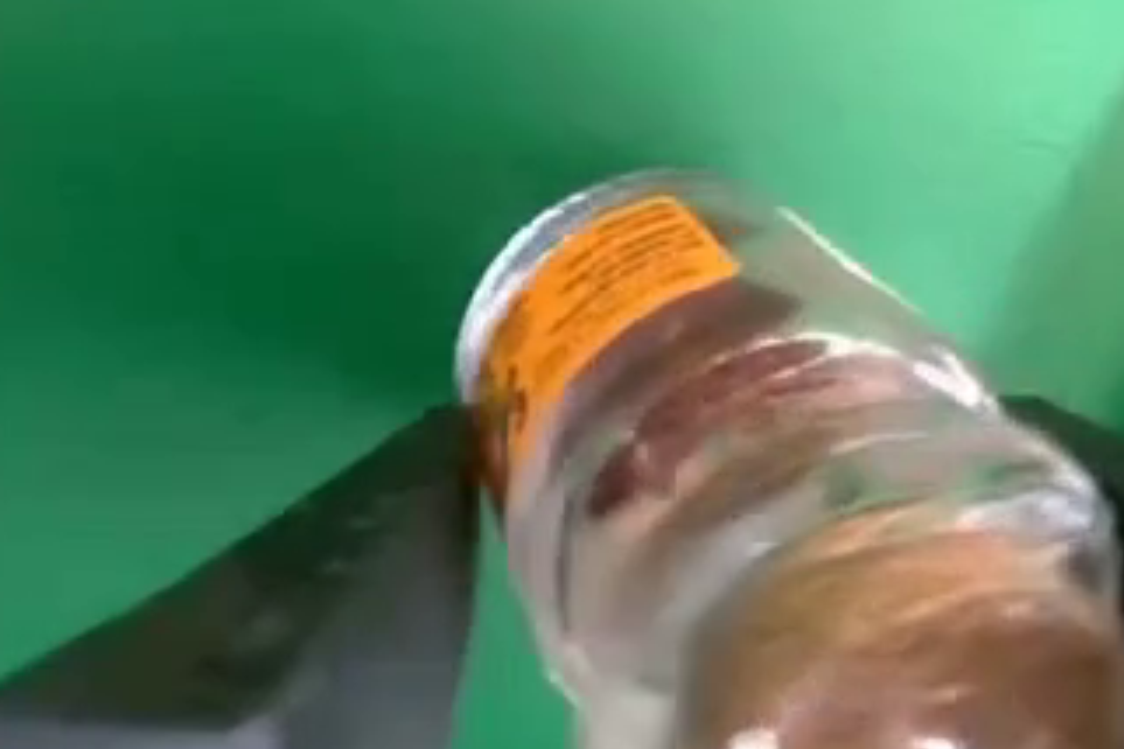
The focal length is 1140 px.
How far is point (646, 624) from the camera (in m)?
0.07
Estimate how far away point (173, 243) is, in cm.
9.7
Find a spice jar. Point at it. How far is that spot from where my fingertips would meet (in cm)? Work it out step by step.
Where the fingertips would meet: pixel (729, 477), depth ≈ 10.9 cm
Spice jar: pixel (817, 551), depth ≈ 6.8 cm
Forward = object depth - fingertip depth = 6.8 - 10.9 = -4.1 cm
Right of the fingertips ≈ 0.1 cm
Down from the fingertips ≈ -0.3 cm
Distance = √(forward² + right² + down²) = √((-4.1)² + 0.1² + (-0.3)²) = 4.1 cm
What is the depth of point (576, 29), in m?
0.10
